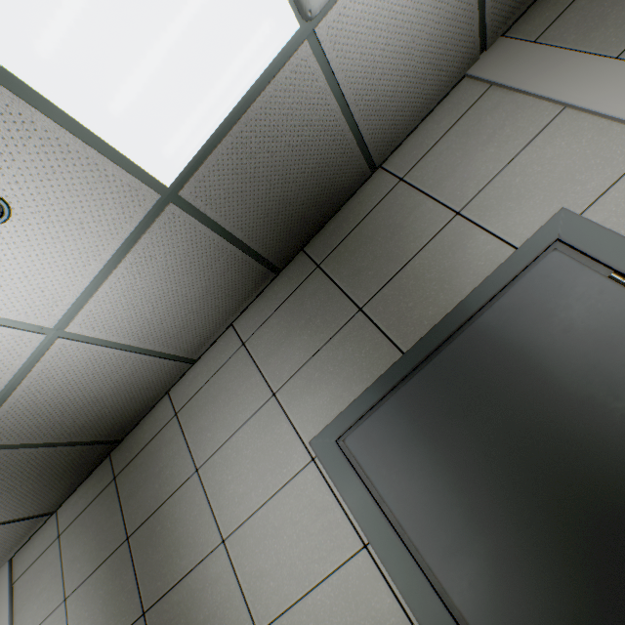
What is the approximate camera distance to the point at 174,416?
2500 millimetres

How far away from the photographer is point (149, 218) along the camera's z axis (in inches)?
63.3

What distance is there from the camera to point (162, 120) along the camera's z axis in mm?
1355

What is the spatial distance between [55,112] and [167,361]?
1632 mm

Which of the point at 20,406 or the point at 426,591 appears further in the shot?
the point at 20,406

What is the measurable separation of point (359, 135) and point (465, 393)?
165cm

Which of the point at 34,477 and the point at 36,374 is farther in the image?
the point at 34,477

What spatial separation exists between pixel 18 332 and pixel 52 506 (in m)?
2.12

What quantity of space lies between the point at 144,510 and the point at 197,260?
195cm

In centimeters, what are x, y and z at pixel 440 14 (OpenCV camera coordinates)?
(71, -165, 173)

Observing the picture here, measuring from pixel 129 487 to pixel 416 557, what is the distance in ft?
7.31

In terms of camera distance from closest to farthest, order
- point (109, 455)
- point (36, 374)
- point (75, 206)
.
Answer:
point (75, 206)
point (36, 374)
point (109, 455)

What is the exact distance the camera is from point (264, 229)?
203 cm

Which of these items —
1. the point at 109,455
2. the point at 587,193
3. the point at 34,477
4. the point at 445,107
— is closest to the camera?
the point at 587,193

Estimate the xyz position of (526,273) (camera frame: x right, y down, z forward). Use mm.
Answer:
(1089, -196, 1587)

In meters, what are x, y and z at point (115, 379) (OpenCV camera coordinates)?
(-1.37, 0.47, 2.18)

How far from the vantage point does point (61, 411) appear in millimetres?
2105

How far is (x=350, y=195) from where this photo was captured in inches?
88.9

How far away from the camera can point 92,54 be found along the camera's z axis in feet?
3.66

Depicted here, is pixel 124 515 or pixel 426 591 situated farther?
pixel 124 515

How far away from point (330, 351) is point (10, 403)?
194 cm

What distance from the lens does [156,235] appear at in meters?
1.67

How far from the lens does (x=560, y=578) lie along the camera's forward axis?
122 centimetres
